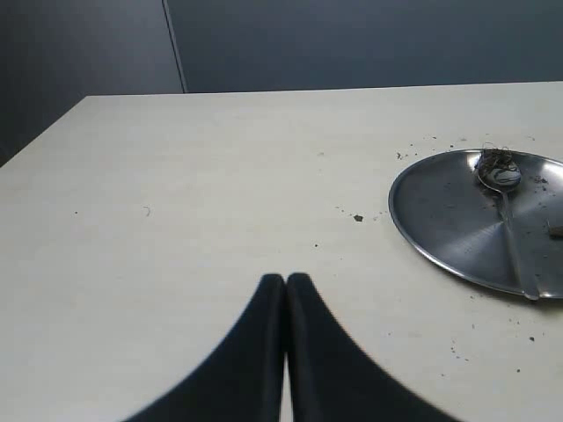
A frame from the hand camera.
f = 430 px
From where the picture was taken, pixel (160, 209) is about 0.439 m away.
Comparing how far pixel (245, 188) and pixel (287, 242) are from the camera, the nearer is pixel (287, 242).
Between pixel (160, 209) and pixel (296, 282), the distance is 0.352 m.
